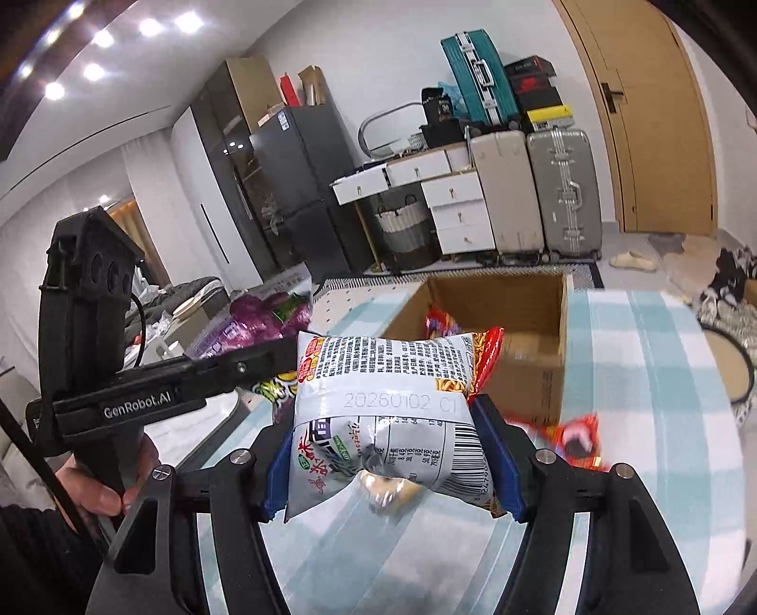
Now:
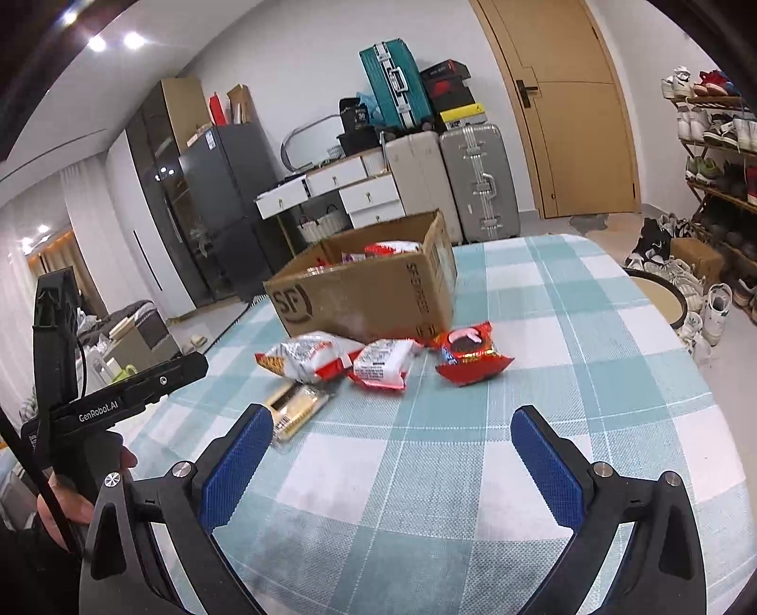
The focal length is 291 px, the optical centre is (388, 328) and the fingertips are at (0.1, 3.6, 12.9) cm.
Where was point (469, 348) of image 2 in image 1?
[581, 454]
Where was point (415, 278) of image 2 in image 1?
[548, 383]
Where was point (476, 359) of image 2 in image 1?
[586, 468]
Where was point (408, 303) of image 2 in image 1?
[532, 398]
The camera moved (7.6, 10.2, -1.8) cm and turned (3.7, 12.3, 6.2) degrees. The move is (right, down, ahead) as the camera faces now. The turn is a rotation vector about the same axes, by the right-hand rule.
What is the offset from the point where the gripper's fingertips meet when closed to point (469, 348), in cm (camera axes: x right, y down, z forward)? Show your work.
Same point in image 1: (581, 454)
Lens distortion: too large to triangulate
Estimated depth ≈ 26.8 cm
Right of the camera ≈ 7.7 cm
Down from the camera ≈ 1.9 cm
From the fingertips = (right, down, depth) - fingertips = (7.7, 1.9, 26.8) - (0.1, 3.6, 12.9) = (7.6, -1.7, 13.9) cm
If I closed now, would that point be between the fingertips? no
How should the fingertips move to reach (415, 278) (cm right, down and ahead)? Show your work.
Same point in image 1: (548, 383)
Lens distortion: noticeable, but triangulation still works here
Corrected for the turn = (548, 383) rotated by (-3.7, -12.3, -6.2) degrees = (481, 384)
Disparity in y = 384 - 278 = 106 px
Pixels from centre = 384 - 328 = 56 px
Depth = (focal length * move down - pixels from centre * move ahead) / disparity = (291 * 10.2 - 56 * (-1.8)) / 106 = (2968.2 - (-100.8)) / 106 = 3069 / 106 = 29.0 cm
Right of the camera = (x - centre x) * depth / focal length = (415 - 388) * 29.0 / 291 = 2.7 cm
Down from the camera = (y - centre y) * depth / focal length = (278 - 328) * 29.0 / 291 = -5.0 cm
From the fingertips = (right, down, depth) - fingertips = (2.7, -5.0, 29.0) - (0.1, 3.6, 12.9) = (2.6, -8.6, 16.1) cm
If I closed now, would that point be between the fingertips? no
